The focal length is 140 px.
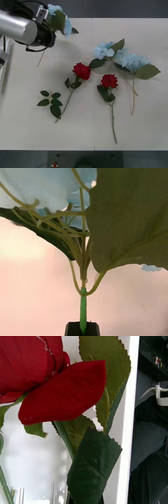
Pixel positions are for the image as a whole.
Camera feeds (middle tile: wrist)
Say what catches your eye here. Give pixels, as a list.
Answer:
- broad leaf (136,208)

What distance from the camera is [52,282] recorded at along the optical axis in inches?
9.09

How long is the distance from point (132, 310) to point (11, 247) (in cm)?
23.5

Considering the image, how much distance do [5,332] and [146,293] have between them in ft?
0.79

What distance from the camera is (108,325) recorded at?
21.8cm

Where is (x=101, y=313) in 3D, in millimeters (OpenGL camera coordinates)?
(28, -102, -222)

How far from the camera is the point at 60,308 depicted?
22.2 centimetres

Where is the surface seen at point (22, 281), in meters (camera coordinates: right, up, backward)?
(-0.105, -0.050, -0.230)

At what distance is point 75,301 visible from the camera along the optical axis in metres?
0.23

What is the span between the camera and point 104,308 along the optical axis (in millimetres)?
223

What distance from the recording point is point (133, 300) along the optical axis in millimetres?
227

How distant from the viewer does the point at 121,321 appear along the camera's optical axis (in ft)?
0.72

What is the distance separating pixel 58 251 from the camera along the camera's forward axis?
24.3 centimetres

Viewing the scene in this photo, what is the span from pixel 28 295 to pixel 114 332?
15.4cm

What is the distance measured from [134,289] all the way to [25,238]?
8.28 inches
